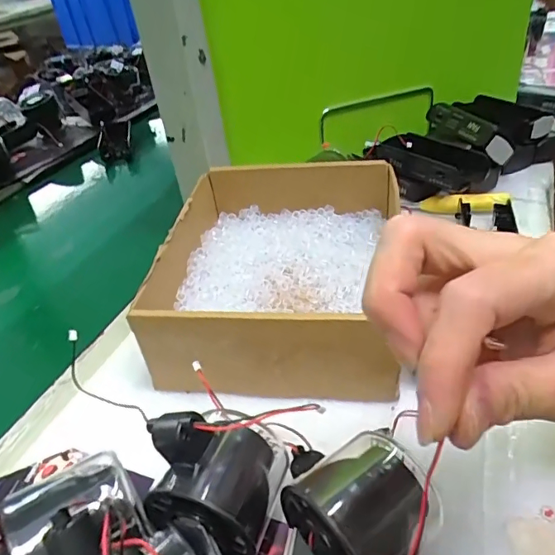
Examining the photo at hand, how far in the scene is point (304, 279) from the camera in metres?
0.413

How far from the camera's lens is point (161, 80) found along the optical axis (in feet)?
1.400

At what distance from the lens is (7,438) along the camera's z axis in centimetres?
33.9

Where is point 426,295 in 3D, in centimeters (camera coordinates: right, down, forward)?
(5.0, 0.6, 16.6)

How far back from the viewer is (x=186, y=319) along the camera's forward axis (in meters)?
0.298

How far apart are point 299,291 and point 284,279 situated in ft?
0.061

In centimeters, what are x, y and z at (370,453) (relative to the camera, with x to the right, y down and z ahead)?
(4.6, 8.7, 24.3)

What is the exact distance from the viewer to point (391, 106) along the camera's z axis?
21.51 inches

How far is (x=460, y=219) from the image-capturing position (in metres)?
0.451

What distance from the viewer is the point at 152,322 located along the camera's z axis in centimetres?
30.3

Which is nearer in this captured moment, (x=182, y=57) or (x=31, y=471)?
(x=31, y=471)

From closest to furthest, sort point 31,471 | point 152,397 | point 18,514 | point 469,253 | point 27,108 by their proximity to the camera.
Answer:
point 469,253
point 18,514
point 31,471
point 152,397
point 27,108

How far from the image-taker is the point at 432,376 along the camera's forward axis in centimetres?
13.4

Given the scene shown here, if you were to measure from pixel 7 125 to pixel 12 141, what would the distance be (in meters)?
0.037

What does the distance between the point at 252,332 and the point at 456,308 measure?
0.176m

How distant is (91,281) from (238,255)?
309 millimetres

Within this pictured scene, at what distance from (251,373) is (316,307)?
92 mm

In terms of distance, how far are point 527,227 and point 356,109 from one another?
0.212 metres

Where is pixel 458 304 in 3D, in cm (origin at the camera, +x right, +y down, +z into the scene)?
(4.9, 0.7, 13.5)

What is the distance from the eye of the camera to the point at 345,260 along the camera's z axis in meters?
0.412

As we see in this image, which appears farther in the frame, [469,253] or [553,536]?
[553,536]

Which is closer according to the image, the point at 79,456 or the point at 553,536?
the point at 553,536

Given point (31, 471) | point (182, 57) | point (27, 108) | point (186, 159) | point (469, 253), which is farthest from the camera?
point (27, 108)
